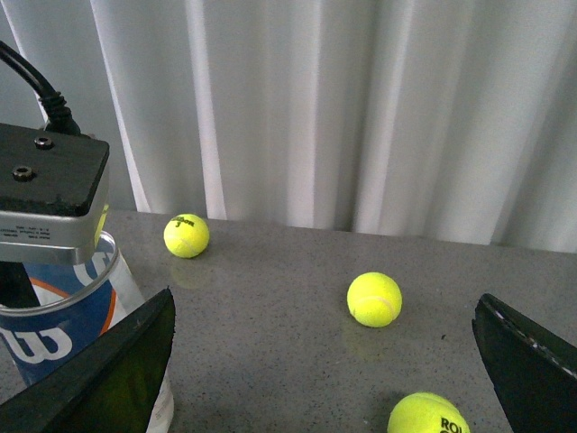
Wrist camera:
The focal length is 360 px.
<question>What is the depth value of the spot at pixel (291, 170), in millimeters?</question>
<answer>636 millimeters</answer>
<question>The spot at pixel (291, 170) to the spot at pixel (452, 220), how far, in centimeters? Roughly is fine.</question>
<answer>30 centimeters</answer>
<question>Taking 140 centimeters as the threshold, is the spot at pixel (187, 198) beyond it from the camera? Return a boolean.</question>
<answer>false</answer>
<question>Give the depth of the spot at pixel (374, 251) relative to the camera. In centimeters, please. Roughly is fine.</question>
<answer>61 centimeters</answer>
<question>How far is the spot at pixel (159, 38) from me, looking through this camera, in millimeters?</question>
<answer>559 millimeters</answer>
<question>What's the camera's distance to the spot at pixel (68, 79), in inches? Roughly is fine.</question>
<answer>24 inches</answer>
